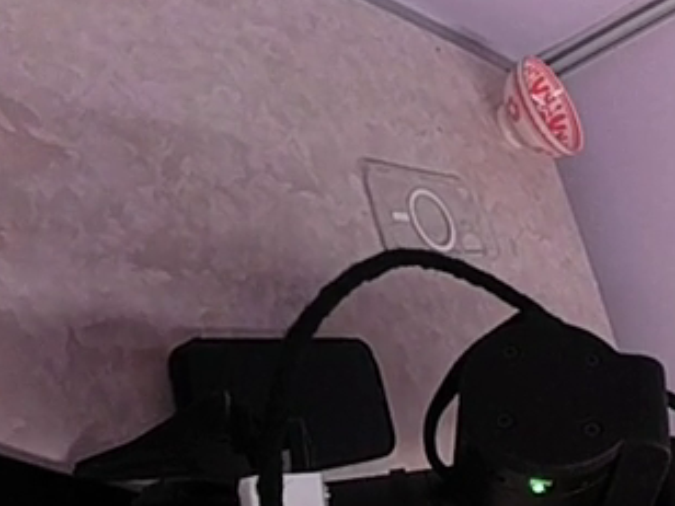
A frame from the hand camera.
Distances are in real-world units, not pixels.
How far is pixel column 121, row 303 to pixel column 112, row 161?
Just about 8.1 cm.

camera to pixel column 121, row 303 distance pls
The camera is 37.2 cm from pixel column 121, row 303.

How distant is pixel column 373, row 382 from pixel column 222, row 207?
Just about 14.1 cm.

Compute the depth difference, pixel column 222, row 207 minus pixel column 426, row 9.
Something like -35.7 cm.

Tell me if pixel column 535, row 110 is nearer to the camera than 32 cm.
Nope.

